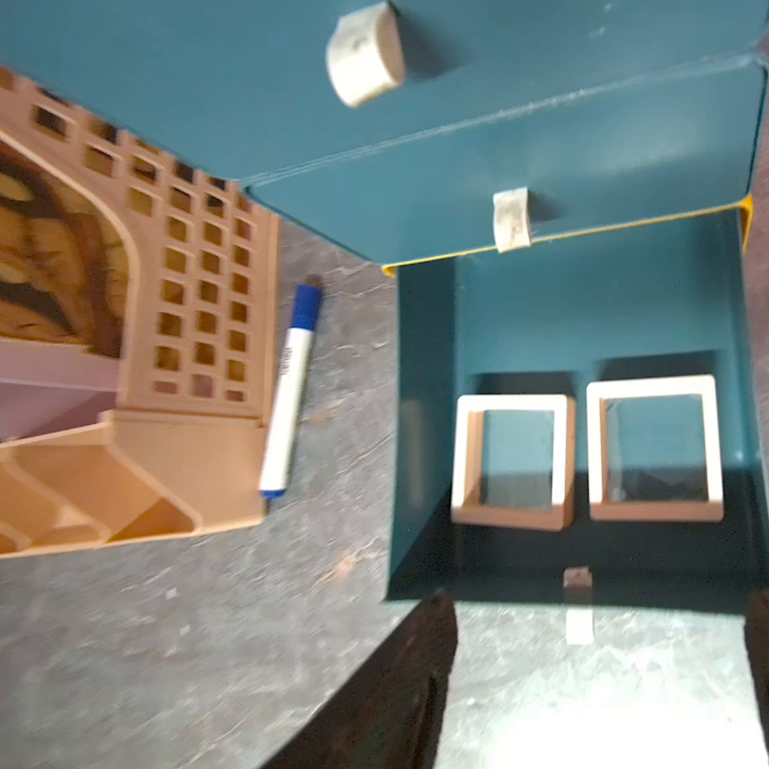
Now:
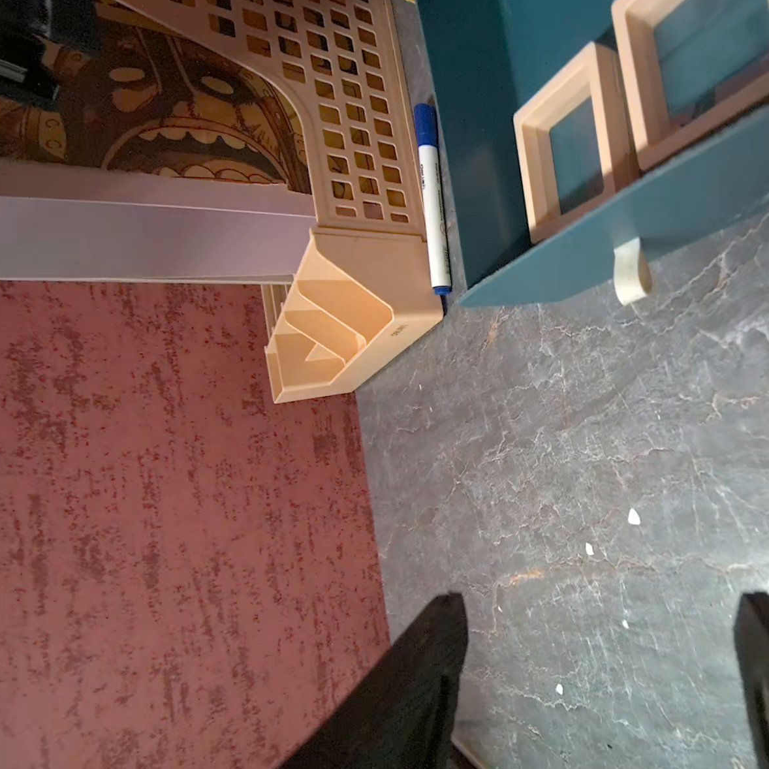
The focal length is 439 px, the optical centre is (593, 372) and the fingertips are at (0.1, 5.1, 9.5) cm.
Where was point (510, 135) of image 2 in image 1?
[446, 405]
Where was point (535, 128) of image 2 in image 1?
[477, 412]
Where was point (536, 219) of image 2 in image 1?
[463, 500]
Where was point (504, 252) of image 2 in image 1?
[420, 527]
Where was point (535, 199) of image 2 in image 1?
[466, 480]
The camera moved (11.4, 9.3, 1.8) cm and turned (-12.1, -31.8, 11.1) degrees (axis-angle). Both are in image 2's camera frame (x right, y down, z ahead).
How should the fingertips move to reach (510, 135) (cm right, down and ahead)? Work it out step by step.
Match in image 1: (446, 405)
Lens distortion: small
Without the rotation = (446, 405) rotated by (12.1, 31.8, -11.1) degrees = (696, 314)
Parallax in x = 696 - 510 = 186 px
Pixels from centre = 696 - 593 = 103 px
Depth = (focal length · move right - pixels from centre · move ahead) / parallax = (439 · 11.4 - 103 · 1.8) / 186 = (5004.6 - 185.4) / 186 = 4819.2 / 186 = 25.9 cm
Right of the camera ≈ -4.9 cm
Down from the camera ≈ -13.0 cm
From the fingertips = (right, down, depth) - fingertips = (-4.9, -13.0, 25.9) - (0.1, 5.1, 9.5) = (-5.0, -18.1, 16.4) cm
Would closing now pinch that exact spot? no
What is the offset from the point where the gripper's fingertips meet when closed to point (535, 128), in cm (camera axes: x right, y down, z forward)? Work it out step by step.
Match in image 1: (477, 412)
Lens distortion: small
Without the rotation = (477, 412) rotated by (12.1, 31.8, -11.1) degrees = (727, 314)
Parallax in x = 727 - 535 = 192 px
Pixels from centre = 727 - 593 = 134 px
Depth = (focal length · move right - pixels from centre · move ahead) / parallax = (439 · 11.4 - 134 · 1.8) / 192 = (5004.6 - 241.2) / 192 = 4763.4 / 192 = 24.8 cm
Right of the camera ≈ -3.3 cm
Down from the camera ≈ -12.8 cm
From the fingertips = (right, down, depth) - fingertips = (-3.3, -12.8, 24.8) - (0.1, 5.1, 9.5) = (-3.4, -17.9, 15.3) cm
Would closing now pinch that exact spot? no
